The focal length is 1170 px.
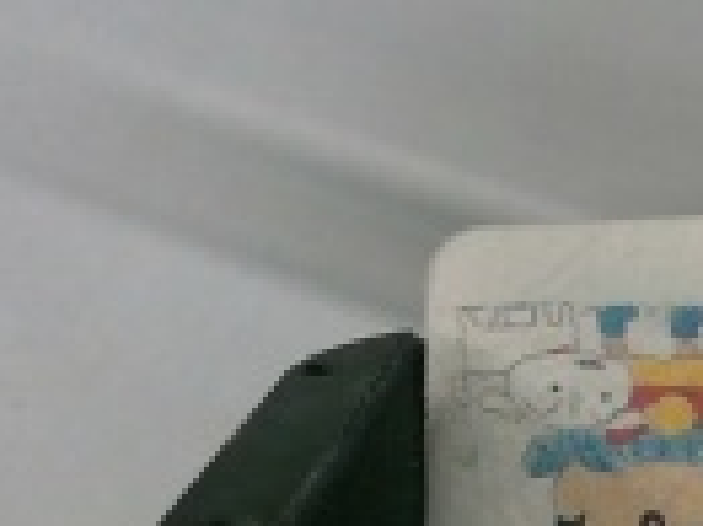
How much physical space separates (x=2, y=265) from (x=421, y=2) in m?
0.070

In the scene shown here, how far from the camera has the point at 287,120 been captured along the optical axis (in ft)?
0.579

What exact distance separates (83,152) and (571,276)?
10.4cm

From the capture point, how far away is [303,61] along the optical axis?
0.180 meters

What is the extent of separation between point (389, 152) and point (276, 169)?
0.016 meters

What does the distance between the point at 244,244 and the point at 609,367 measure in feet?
0.278

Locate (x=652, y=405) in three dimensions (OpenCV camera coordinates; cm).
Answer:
(2.4, 1.1, 9.1)

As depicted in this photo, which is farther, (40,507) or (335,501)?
(40,507)

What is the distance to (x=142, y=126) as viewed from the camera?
18.3 centimetres

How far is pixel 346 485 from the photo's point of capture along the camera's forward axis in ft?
0.263

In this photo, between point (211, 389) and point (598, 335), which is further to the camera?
point (211, 389)

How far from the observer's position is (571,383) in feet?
0.308

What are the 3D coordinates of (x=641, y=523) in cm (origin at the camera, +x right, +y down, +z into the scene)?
(2.2, 2.0, 8.8)

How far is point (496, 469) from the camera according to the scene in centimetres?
9.4

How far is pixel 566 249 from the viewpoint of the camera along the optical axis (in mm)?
98

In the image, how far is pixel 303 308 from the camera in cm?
16.3

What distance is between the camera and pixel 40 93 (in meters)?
0.190

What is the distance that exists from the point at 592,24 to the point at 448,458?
93 mm

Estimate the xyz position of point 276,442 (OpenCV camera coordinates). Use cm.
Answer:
(-0.5, 1.2, 8.2)

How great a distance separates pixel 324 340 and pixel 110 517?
0.035 m
